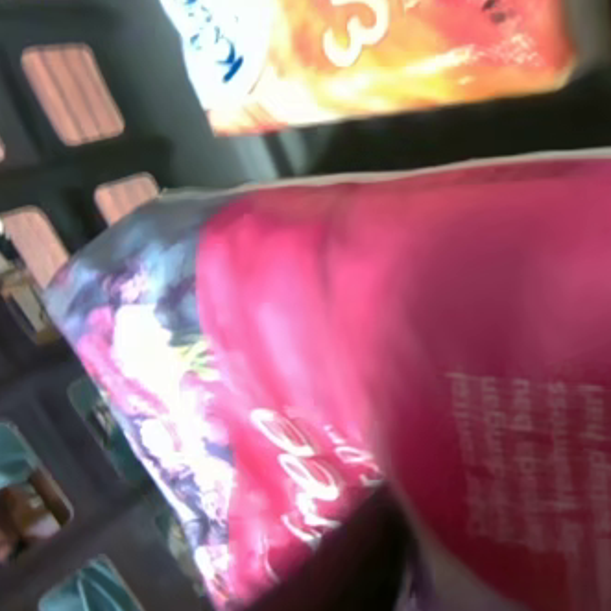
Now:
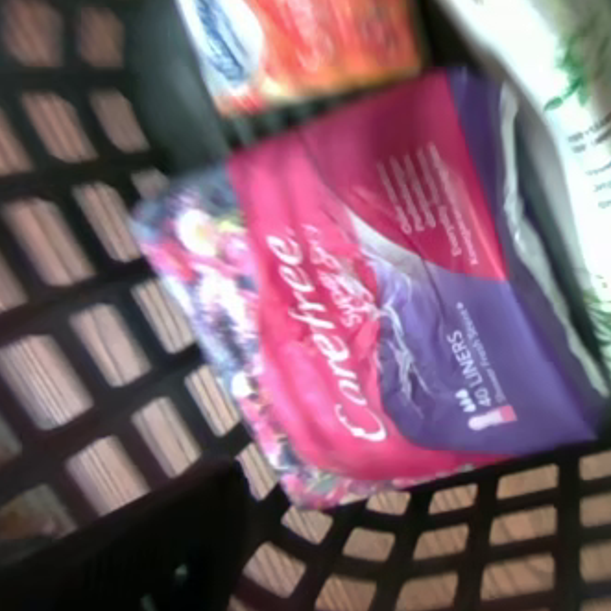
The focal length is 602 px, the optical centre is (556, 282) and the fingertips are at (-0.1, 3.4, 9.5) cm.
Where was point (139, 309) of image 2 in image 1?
[78, 418]
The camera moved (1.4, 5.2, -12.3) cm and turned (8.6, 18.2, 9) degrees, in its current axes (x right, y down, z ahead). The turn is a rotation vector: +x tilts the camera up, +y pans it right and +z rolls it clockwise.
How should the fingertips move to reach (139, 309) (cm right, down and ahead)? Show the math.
Match in image 1: (78, 418)
Lens distortion: small
Corrected for the turn = (78, 418) rotated by (-8.6, -18.2, -9) degrees = (-364, 736)
Shift in x = -364 - 139 = -503 px
Pixels from centre = -364 - 556 = -920 px
Depth = (focal length * move right - pixels from centre * move ahead) / shift = (602 * 1.4 - (-920) * (-12.3)) / (-503) = (842.8 - 11316) / (-503) = -10473.2 / (-503) = 20.8 cm
Right of the camera ~ -14.6 cm
Down from the camera ~ 1.0 cm
From the fingertips = (right, down, depth) - fingertips = (-14.6, 1.0, 20.8) - (-0.1, 3.4, 9.5) = (-14.5, -2.4, 11.3) cm
Would closing now pinch that exact spot? no
